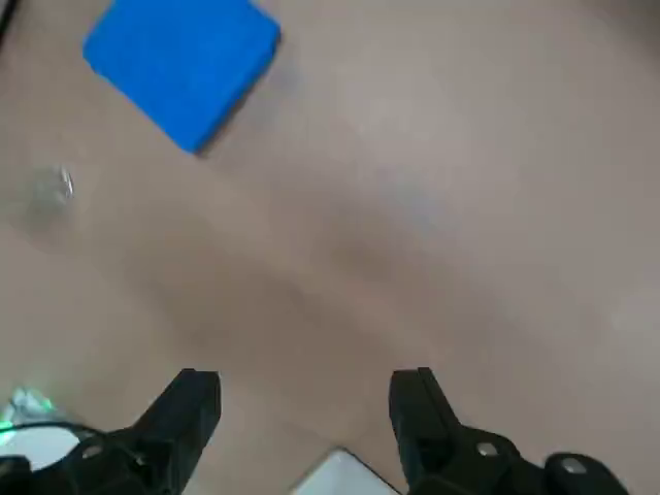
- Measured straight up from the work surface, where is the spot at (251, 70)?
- Its height is 25 mm.
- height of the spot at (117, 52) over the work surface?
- Its height is 35 mm.
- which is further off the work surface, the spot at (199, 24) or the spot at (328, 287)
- The spot at (199, 24) is higher.
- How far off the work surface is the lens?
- It's 502 mm up.
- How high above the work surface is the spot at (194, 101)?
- Its height is 29 mm.
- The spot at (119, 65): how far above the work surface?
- It's 34 mm up.
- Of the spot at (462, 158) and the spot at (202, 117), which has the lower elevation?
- It's the spot at (462, 158).
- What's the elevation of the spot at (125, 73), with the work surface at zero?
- Its height is 33 mm.
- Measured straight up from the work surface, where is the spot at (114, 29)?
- Its height is 37 mm.
